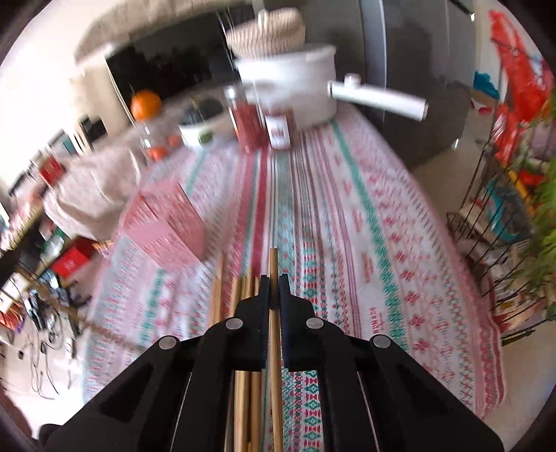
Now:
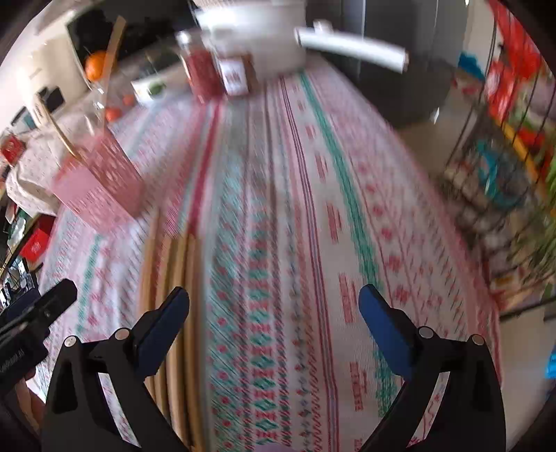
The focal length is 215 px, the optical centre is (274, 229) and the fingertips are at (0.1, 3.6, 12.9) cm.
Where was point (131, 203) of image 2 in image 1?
[198, 247]
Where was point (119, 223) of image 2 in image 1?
[185, 263]
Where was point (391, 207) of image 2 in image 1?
[411, 253]
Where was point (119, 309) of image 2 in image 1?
[188, 334]
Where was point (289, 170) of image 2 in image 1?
[331, 223]
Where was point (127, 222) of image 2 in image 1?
[193, 263]
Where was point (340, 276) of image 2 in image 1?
[371, 308]
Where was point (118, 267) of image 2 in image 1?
[186, 300]
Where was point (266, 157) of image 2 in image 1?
[312, 212]
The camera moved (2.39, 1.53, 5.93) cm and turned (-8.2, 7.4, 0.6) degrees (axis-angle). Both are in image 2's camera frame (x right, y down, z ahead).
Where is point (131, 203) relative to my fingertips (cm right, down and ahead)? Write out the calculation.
Same point in image 1: (198, 247)
Lens distortion: too large to triangulate
Depth ≈ 20.5 cm
Right of the camera ≈ -16.3 cm
Down from the camera ≈ -2.9 cm
From the fingertips = (right, down, depth) - fingertips = (-16.3, -2.9, 20.5) - (0.1, 3.6, 12.9) = (-16.4, -6.5, 7.6) cm
Would the fingertips close on that exact spot? no
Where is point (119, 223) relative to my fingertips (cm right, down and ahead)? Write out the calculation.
Same point in image 1: (185, 263)
Lens distortion: too large to triangulate
Depth ≈ 20.4 cm
Right of the camera ≈ -18.2 cm
Down from the camera ≈ -0.7 cm
From the fingertips = (right, down, depth) - fingertips = (-18.2, -0.7, 20.4) - (0.1, 3.6, 12.9) = (-18.3, -4.3, 7.5) cm
Would the fingertips close on that exact spot? no
